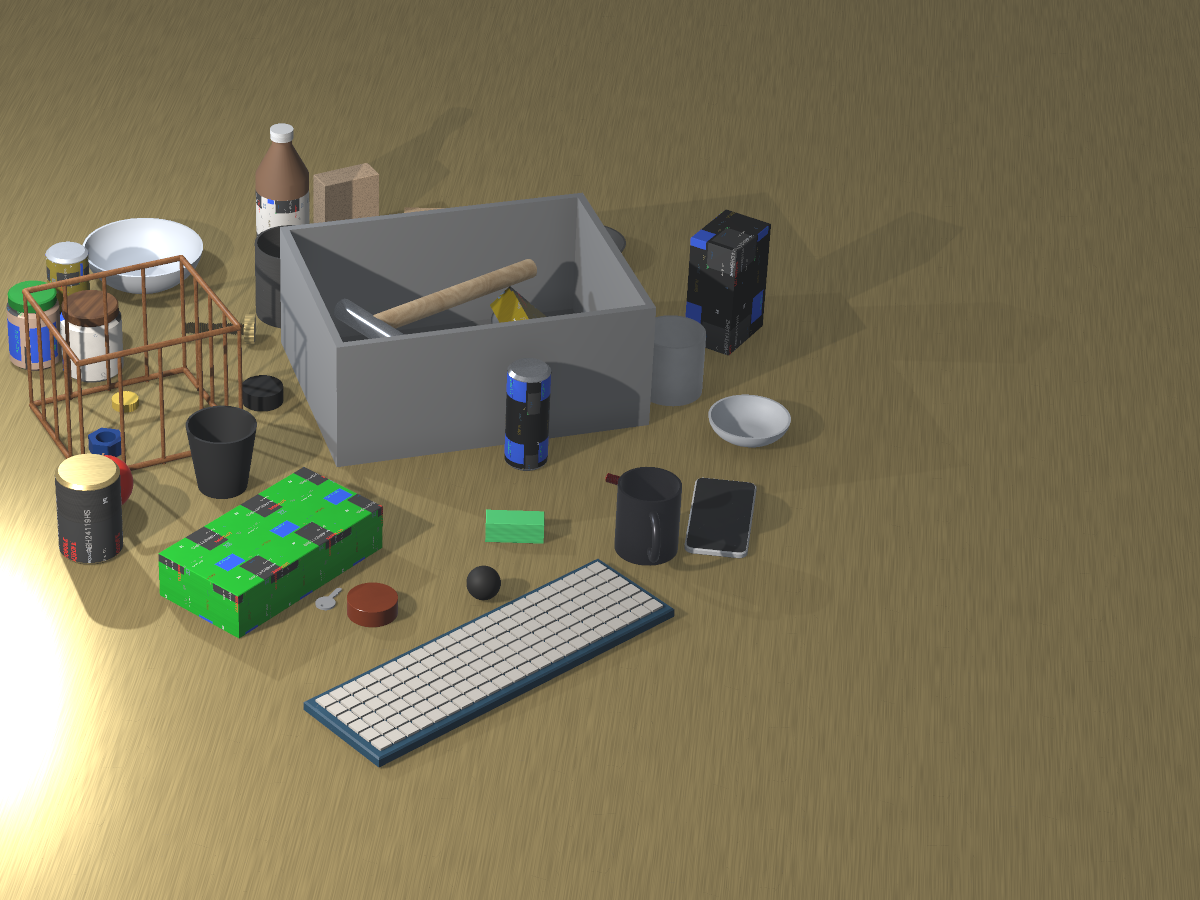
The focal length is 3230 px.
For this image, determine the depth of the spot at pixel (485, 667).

3.57 metres

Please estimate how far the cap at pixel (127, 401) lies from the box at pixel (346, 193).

0.51 metres

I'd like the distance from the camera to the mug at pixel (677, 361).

4.04 metres

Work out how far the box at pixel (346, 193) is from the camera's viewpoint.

4.35 metres

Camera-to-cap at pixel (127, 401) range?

4.01 metres

